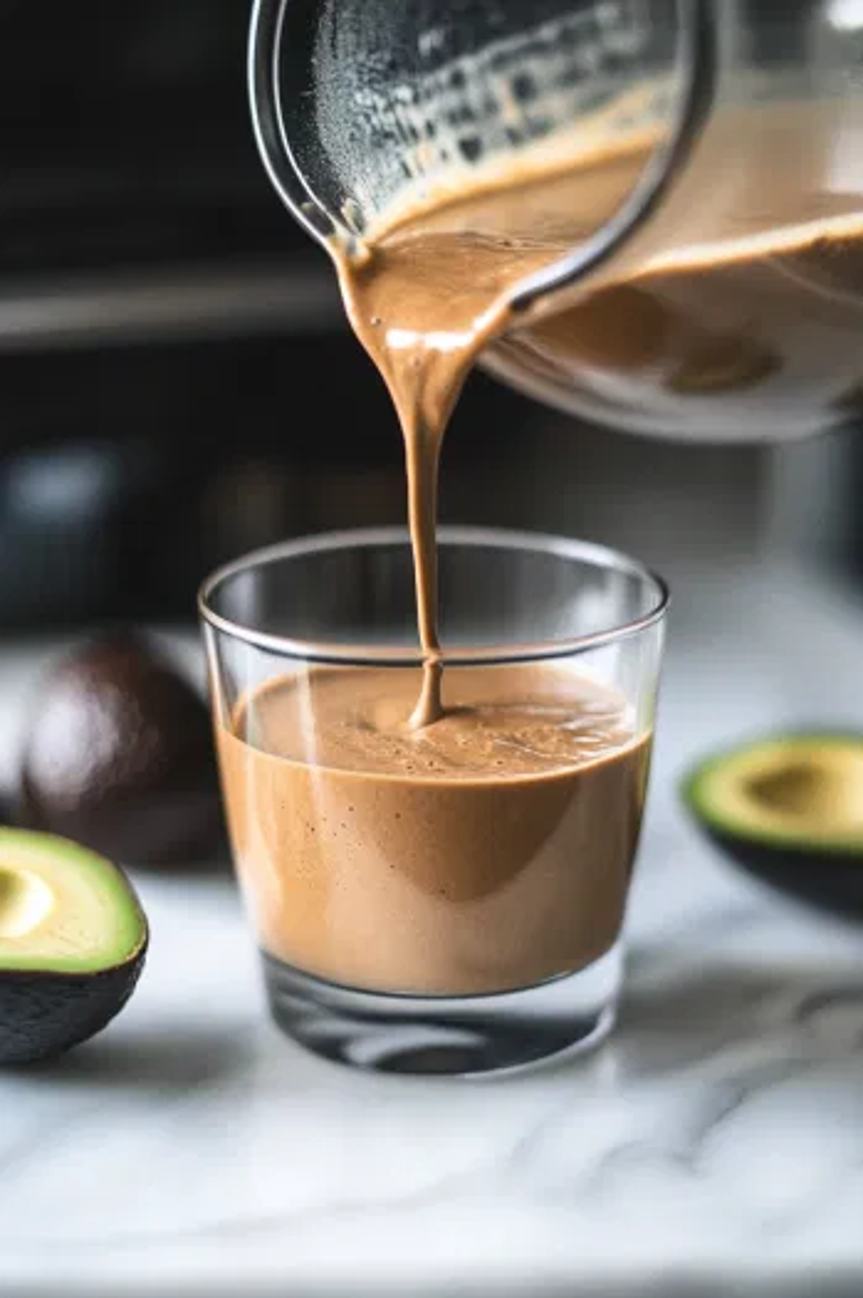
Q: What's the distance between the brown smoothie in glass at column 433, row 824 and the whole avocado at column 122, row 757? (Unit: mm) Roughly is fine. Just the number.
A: 111
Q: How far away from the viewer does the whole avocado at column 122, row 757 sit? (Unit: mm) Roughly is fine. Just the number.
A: 599
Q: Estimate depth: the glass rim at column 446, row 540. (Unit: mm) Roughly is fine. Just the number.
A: 583
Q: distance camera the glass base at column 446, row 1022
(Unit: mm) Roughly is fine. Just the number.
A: 524
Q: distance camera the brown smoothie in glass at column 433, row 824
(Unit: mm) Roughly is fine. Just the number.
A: 510
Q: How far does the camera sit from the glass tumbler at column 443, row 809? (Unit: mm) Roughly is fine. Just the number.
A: 509
